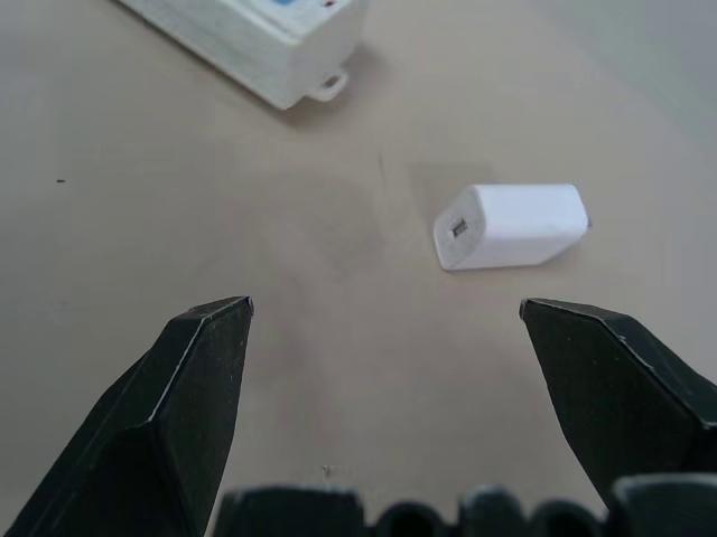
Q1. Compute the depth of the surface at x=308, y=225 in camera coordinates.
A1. 18.0 cm

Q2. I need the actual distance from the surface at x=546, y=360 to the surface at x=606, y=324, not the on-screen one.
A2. 2.2 cm

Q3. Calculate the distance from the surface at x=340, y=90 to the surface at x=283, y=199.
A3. 6.9 cm

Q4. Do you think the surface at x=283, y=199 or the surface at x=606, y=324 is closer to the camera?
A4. the surface at x=606, y=324

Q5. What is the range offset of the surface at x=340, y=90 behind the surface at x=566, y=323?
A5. 12.6 cm

